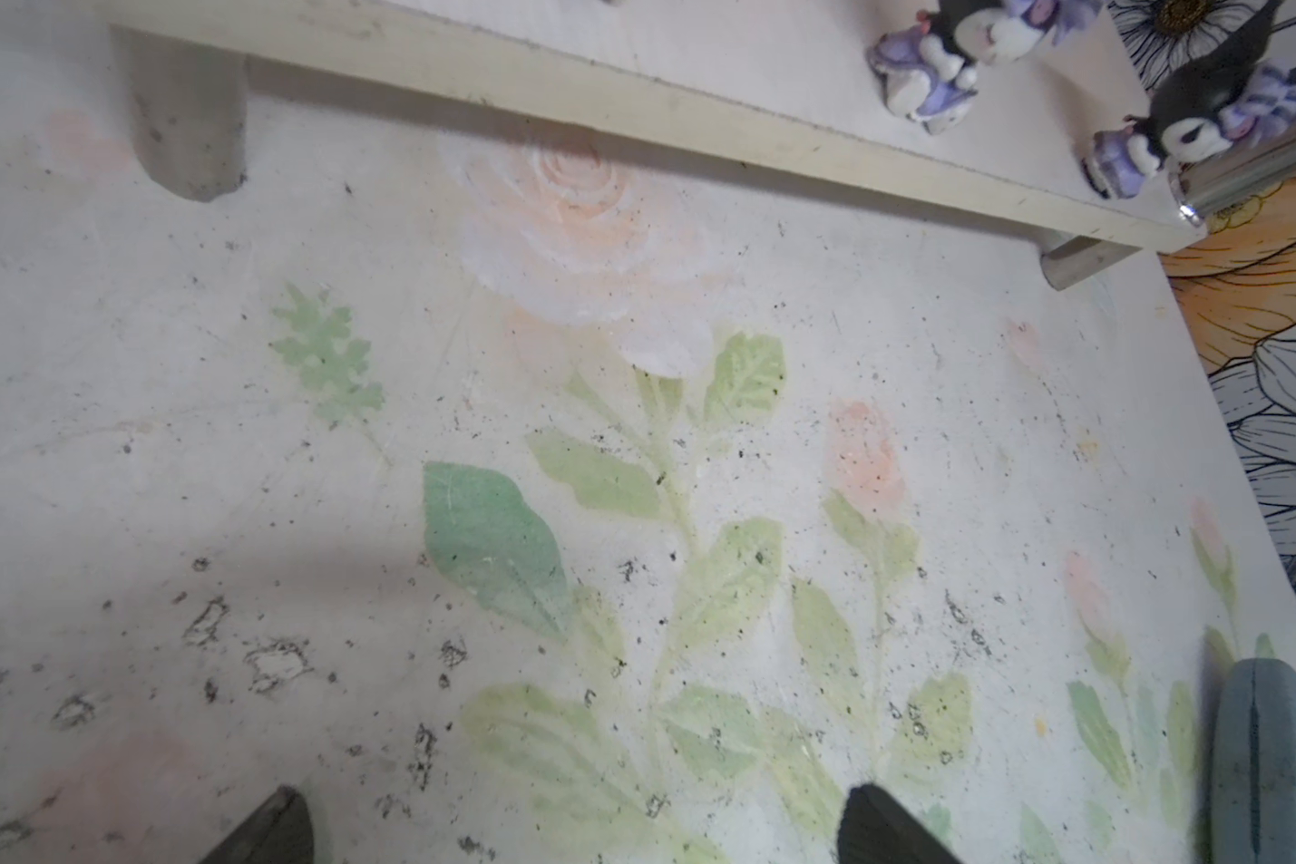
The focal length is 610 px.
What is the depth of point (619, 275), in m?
0.206
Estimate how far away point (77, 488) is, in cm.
12.1
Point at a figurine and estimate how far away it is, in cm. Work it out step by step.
Position in the image: (1229, 97)
Endpoints: (1173, 71), (1230, 147)
Apparent size = sqrt((1230 - 1173)**2 + (147 - 71)**2) = 95 px
Actual size ~ 3.5 cm
Depth = focal length * actual size / apparent size = 610 * 3.5 / 95 = 22.5 cm
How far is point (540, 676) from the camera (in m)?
0.155
